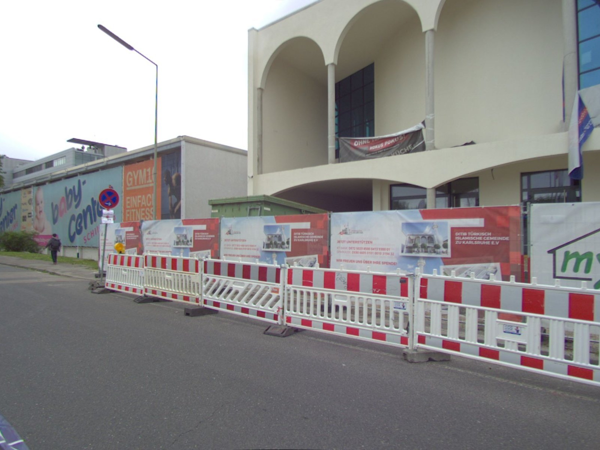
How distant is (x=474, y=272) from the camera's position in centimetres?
603

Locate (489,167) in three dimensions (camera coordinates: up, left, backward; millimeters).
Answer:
(1867, -6256, -12716)

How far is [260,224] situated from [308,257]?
1.64 m

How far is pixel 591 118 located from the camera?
11.2 metres

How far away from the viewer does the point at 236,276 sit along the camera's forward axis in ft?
22.2

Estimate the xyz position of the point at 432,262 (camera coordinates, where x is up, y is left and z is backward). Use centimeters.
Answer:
(-61, -223, -644)

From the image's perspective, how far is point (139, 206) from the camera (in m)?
25.5

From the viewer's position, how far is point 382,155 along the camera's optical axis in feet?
49.5

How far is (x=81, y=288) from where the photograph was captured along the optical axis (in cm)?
1119

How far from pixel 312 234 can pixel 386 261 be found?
1763 millimetres

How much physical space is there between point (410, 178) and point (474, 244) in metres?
8.46

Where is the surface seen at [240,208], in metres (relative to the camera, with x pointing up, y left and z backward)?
(0.51, 1.92, -12.00)

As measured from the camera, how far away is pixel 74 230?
31.8 m

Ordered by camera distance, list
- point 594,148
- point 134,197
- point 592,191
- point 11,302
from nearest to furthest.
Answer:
point 11,302 < point 594,148 < point 592,191 < point 134,197

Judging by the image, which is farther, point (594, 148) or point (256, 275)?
point (594, 148)

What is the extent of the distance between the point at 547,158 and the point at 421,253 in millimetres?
9412

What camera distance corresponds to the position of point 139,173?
84.1 ft

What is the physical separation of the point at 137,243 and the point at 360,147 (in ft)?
30.7

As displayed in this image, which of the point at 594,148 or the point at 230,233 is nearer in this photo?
the point at 230,233

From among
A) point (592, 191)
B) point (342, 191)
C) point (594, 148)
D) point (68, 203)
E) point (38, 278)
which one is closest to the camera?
point (594, 148)

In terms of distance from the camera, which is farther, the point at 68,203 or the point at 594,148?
the point at 68,203

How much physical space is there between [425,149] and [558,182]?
4.41m

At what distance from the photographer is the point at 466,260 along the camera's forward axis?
612 centimetres
